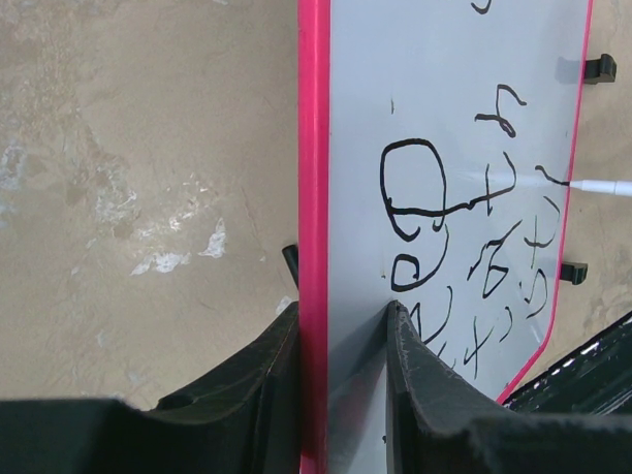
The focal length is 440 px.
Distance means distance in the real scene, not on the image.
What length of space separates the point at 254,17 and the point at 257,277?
178 millimetres

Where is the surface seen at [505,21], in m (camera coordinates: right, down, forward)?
(0.082, -0.094, 0.184)

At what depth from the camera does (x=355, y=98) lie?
0.389 ft

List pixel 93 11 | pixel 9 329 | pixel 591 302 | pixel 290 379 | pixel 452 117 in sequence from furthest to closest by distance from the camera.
pixel 591 302 > pixel 9 329 > pixel 93 11 > pixel 452 117 > pixel 290 379

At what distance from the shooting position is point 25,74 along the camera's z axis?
30.1 centimetres

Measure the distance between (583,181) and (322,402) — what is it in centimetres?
29.4

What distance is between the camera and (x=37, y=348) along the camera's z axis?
33.7 centimetres

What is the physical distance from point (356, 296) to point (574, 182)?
0.27m

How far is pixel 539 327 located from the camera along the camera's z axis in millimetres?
303

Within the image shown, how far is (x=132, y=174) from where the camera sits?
0.32 meters

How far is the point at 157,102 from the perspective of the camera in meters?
0.31

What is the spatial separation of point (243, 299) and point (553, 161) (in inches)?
9.29

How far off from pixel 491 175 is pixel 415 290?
75 mm

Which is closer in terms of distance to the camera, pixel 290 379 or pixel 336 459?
pixel 290 379

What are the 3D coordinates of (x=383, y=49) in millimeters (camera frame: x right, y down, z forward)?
(19, -54, 125)

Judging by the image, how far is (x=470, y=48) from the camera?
0.535 ft

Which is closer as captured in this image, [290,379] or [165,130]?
[290,379]

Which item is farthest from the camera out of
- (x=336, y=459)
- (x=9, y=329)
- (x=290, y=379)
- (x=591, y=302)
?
(x=591, y=302)

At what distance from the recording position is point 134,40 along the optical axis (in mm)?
299

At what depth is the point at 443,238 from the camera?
167mm

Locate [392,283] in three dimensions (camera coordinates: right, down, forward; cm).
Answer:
(2.5, 1.5, 14.3)

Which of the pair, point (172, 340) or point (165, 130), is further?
point (172, 340)

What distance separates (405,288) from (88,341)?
0.902 ft
